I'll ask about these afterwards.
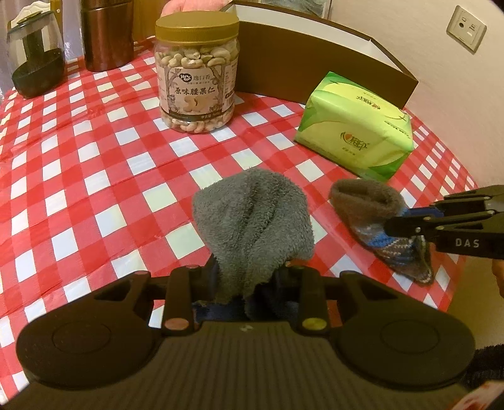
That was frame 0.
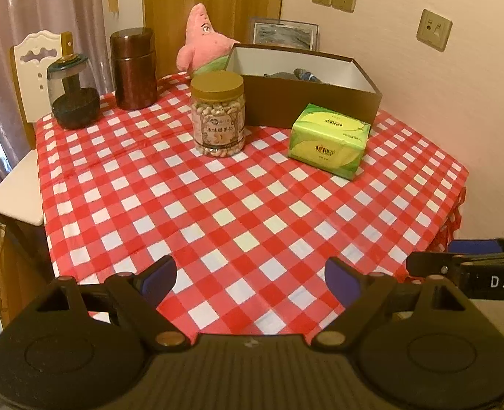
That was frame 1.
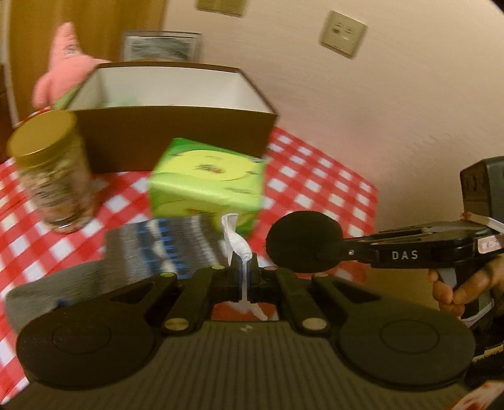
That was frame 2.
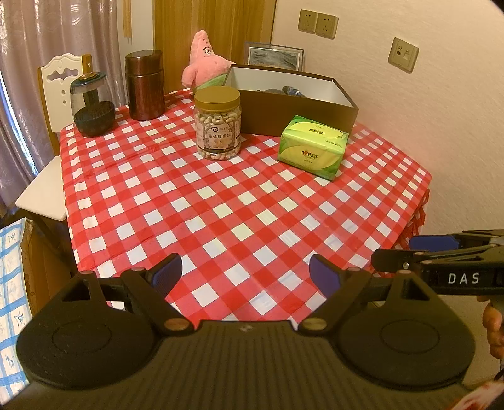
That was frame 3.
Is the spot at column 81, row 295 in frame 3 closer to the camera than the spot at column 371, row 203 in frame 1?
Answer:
yes
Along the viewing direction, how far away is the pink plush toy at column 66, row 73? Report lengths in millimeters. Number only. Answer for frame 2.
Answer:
332
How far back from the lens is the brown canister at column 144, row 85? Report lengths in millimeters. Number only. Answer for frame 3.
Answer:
536
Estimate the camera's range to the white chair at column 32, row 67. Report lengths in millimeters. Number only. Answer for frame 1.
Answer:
724
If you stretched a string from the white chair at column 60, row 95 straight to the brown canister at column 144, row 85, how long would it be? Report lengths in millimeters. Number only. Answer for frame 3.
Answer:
664
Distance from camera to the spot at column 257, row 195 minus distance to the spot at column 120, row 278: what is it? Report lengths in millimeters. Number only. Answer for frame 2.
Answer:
66
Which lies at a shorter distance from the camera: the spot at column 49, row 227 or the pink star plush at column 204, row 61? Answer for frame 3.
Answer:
pink star plush at column 204, row 61
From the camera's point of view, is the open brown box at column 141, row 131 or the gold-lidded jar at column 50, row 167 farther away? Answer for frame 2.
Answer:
open brown box
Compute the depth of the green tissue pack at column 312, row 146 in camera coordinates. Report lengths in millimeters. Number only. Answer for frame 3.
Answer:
445
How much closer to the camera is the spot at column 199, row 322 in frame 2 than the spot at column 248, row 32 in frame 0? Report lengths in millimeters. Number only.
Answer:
201
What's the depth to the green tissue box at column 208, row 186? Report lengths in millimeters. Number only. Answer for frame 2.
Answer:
259
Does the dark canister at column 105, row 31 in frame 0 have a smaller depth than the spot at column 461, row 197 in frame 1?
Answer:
yes
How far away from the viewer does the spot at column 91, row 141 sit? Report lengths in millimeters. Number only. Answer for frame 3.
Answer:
517
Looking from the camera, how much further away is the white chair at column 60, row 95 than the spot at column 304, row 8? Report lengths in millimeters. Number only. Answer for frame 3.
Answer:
116
